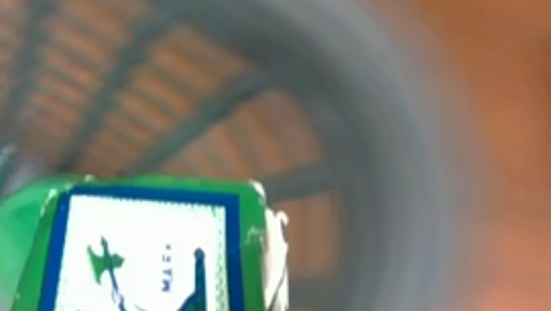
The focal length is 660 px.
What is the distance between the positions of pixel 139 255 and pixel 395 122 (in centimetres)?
12.4

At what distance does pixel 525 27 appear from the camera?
22.37 inches

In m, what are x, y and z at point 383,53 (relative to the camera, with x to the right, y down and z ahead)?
(0.027, -0.027, 0.185)

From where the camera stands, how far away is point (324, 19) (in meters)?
0.186

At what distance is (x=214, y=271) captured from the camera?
0.248 ft

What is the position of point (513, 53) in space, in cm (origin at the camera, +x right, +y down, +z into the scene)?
(17.9, -7.8, 55.9)

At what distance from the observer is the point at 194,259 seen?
76mm

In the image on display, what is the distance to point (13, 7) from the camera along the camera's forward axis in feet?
0.777

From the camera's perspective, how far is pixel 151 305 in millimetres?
71

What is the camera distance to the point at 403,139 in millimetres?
188

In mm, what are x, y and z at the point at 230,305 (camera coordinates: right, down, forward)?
(-5, 17, 73)

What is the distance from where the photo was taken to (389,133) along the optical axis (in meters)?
0.191

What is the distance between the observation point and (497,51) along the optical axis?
0.554 m
